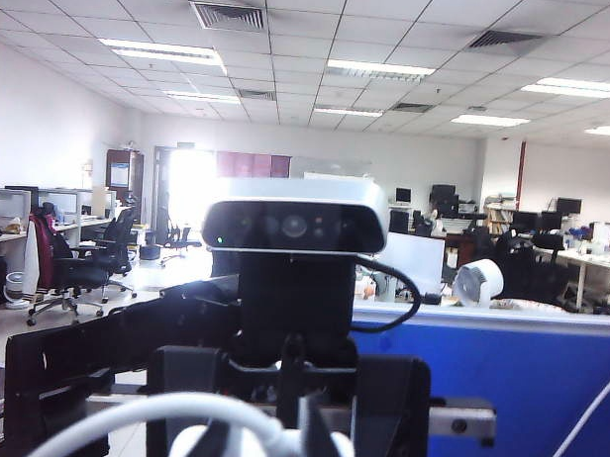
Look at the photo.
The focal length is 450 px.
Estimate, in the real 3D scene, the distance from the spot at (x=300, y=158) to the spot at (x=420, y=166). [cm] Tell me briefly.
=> About 188 centimetres.
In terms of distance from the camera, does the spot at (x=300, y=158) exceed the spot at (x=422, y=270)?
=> Yes
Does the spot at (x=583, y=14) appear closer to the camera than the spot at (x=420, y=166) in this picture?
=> Yes
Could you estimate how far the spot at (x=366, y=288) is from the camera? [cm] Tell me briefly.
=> Maybe 258 centimetres.
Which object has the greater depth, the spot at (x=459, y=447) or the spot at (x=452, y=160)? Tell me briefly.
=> It's the spot at (x=452, y=160).
